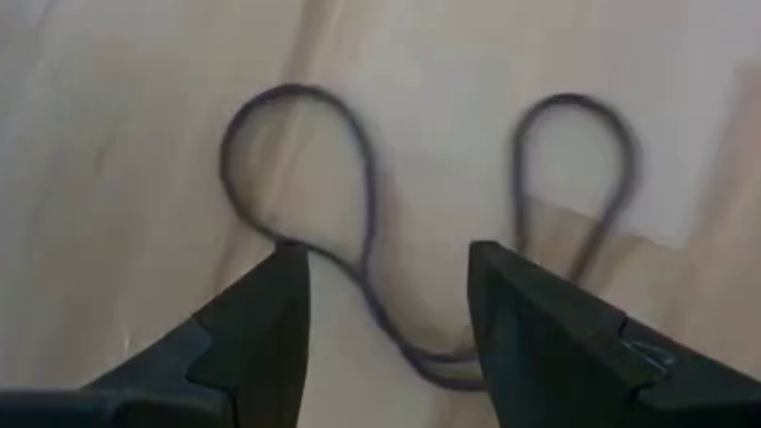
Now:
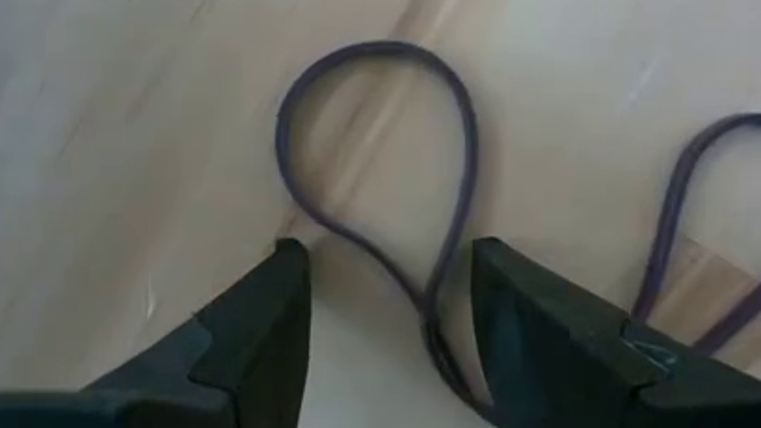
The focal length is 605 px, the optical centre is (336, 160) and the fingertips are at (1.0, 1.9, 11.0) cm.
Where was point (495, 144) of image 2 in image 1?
[380, 149]
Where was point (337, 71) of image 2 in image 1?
[257, 111]
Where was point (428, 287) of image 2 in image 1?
[360, 266]
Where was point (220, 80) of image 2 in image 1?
[162, 133]
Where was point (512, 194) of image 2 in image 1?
[403, 184]
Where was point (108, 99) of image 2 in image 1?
[71, 164]
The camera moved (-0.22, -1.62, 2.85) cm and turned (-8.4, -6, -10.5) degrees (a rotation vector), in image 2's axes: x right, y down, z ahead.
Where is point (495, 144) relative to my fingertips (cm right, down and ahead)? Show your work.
Same point in image 1: (380, 149)
Lens distortion: small
Corrected for the turn = (380, 149) rotated by (8.4, 6, 10.5) degrees = (455, 73)
Parallax in y = 73 − 144 = -71 px
Pixels from centre = 73 − 160 = -87 px
Depth = (focal length × move down − pixels from centre × move ahead) / parallax = (605 × (-1.62) − (-87) × 2.85) / (-71) = (-980.1 − (-247.95)) / (-71) = -732.15 / (-71) = 10.3 cm
Right of the camera = (x − centre x) × depth / focal length = (495 − 336) × 10.3 / 605 = 2.7 cm
Down from the camera = (y − centre y) × depth / focal length = (144 − 160) × 10.3 / 605 = -0.3 cm
Offset = (right, down, depth) − fingertips = (2.7, -0.3, 10.3) − (1.0, 1.9, 11.0) = (1.7, -2.2, -0.7) cm
Between the fingers? no
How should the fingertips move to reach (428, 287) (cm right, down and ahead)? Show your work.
Same point in image 1: (360, 266)
Lens distortion: small
Corrected for the turn = (360, 266) rotated by (8.4, 6, 10.5) degrees = (411, 185)
Parallax in y = 185 − 287 = -102 px
Pixels from centre = 185 − 160 = 25 px
Depth = (focal length × move down − pixels from centre × move ahead) / parallax = (605 × (-1.62) − 25 × 2.85) / (-102) = (-980.1 − 71.25) / (-102) = -1051.35 / (-102) = 10.3 cm
Right of the camera = (x − centre x) × depth / focal length = (428 − 336) × 10.3 / 605 = 1.6 cm
Down from the camera = (y − centre y) × depth / focal length = (287 − 160) × 10.3 / 605 = 2.2 cm
Offset = (right, down, depth) − fingertips = (1.6, 2.2, 10.3) − (1.0, 1.9, 11.0) = (0.6, 0.3, -0.7) cm
Between the fingers? yes
